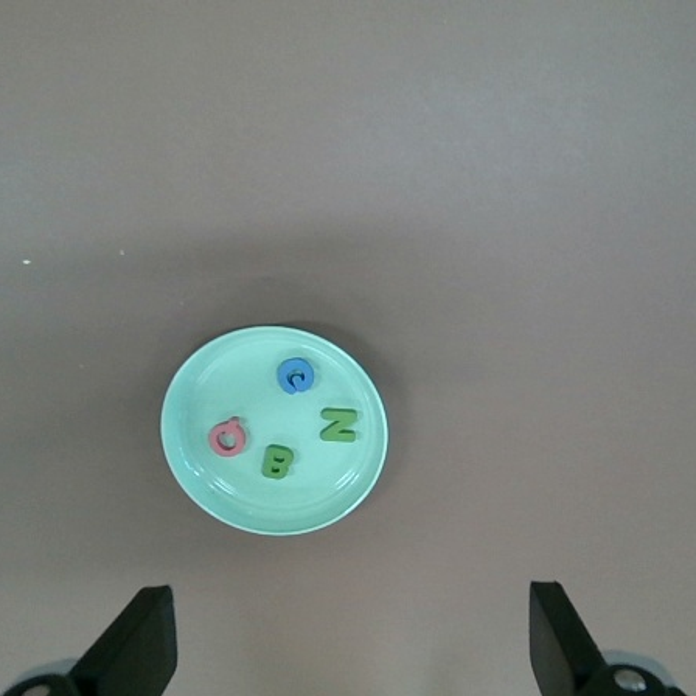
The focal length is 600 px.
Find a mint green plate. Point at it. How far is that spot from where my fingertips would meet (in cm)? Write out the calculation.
Where the fingertips would meet: at (352, 594), depth ~ 16.4 cm
Mint green plate: at (303, 459), depth ~ 55.9 cm
Ahead = object depth - fingertip depth = 55.9 - 16.4 = 39.5 cm
Right of the fingertips ~ -7.1 cm
Down from the fingertips ~ 1.8 cm
Straight-line distance = sqrt(ahead**2 + right**2 + down**2) = sqrt(39.5**2 + (-7.1)**2 + 1.8**2) = 40.2 cm
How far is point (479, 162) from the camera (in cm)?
48.9
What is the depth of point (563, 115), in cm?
48.0
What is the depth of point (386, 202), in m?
0.497
